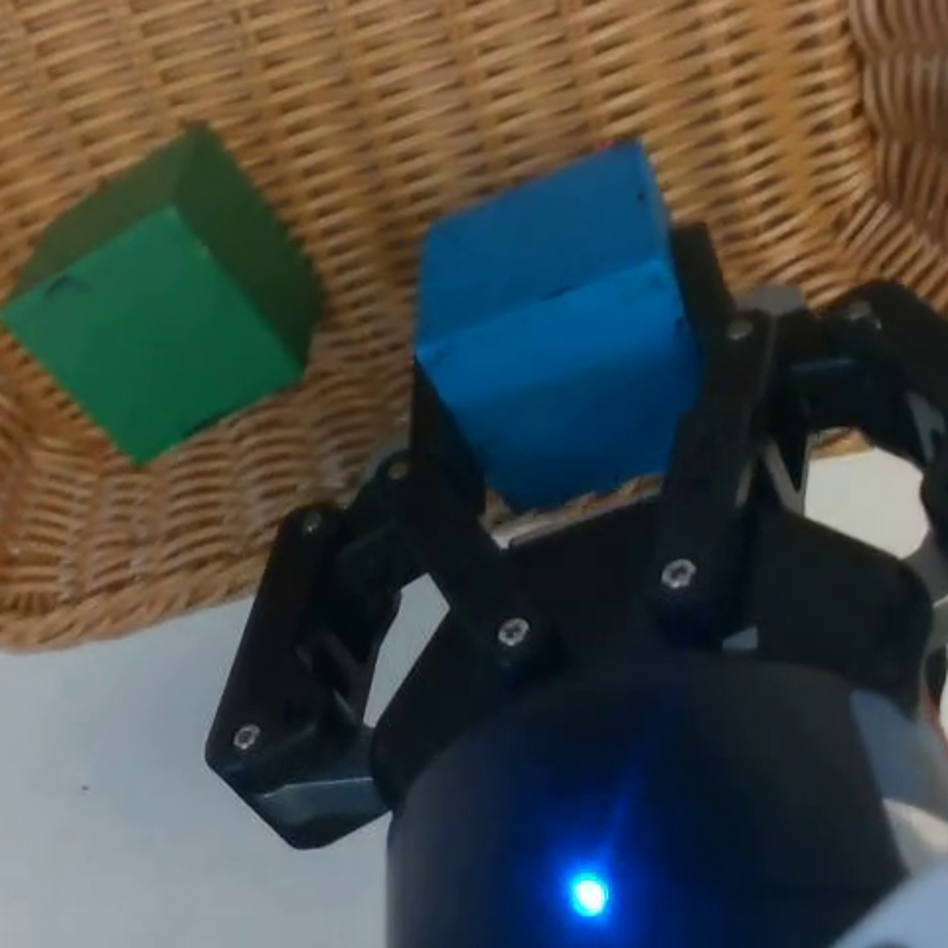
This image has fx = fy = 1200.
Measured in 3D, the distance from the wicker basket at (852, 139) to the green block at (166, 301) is 6.7 inches.
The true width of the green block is 2.6 inches.
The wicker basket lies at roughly 11.6 inches from the camera.
